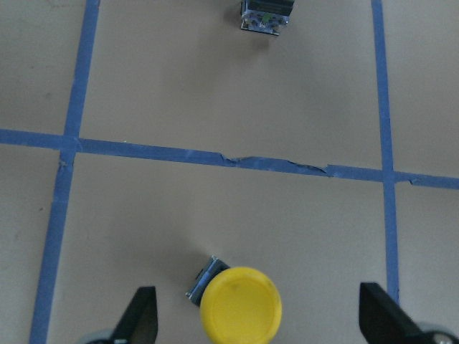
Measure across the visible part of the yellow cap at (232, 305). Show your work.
True size ≈ 3.8 cm
Edge pixels: (200, 305), (281, 305)
Size in the image = 281 - 200 = 81 px
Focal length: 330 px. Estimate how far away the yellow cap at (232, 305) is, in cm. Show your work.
Depth = focal length × true size / size in the image = 330 × 3.8 / 81 = 15.5 cm
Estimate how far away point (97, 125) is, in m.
0.233
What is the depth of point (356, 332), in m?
0.235
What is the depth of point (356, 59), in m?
0.279
